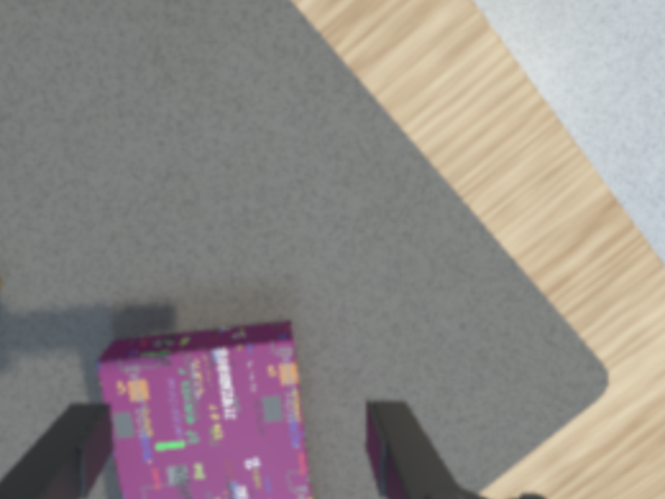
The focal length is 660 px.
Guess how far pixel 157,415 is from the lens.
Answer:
28.2 centimetres.
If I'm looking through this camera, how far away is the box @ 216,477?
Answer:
28.9 centimetres.
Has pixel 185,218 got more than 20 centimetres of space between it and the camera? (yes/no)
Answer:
Yes.
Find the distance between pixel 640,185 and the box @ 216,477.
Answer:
114.6 centimetres.
